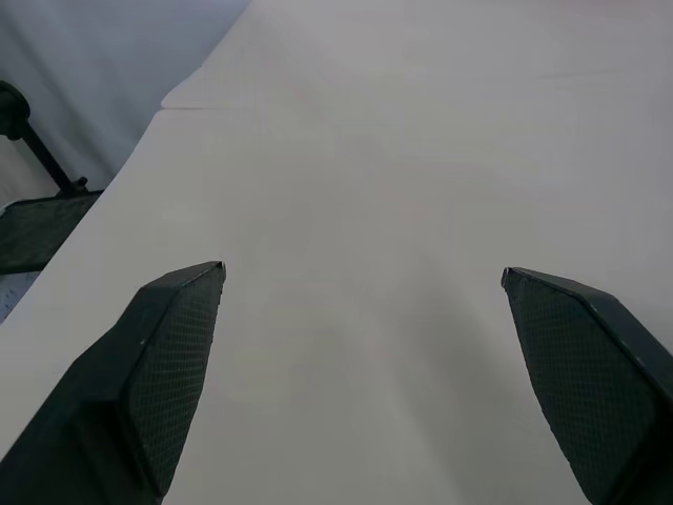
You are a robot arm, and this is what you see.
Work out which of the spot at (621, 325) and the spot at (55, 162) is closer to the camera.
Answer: spot at (621, 325)
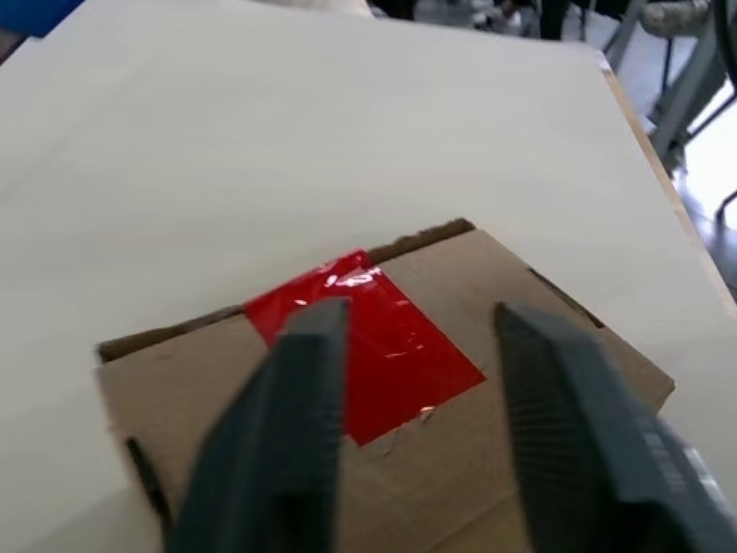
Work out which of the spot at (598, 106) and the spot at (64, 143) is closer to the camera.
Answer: spot at (64, 143)
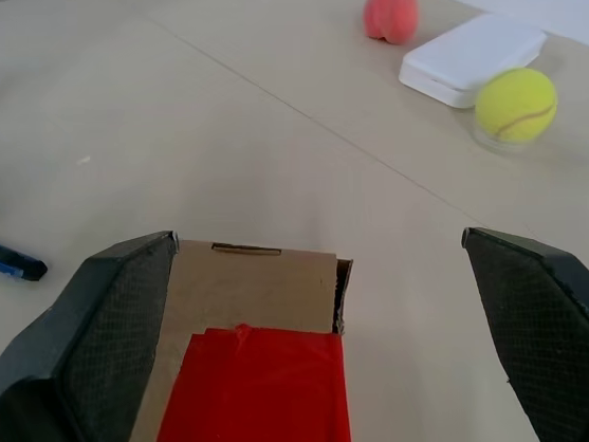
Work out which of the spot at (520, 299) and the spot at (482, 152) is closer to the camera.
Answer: spot at (520, 299)
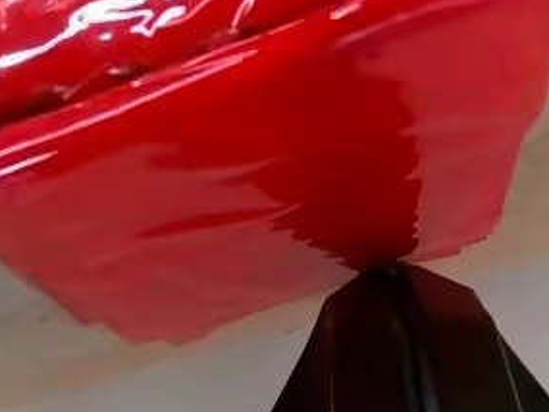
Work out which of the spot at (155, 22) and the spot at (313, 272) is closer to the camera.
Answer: spot at (155, 22)
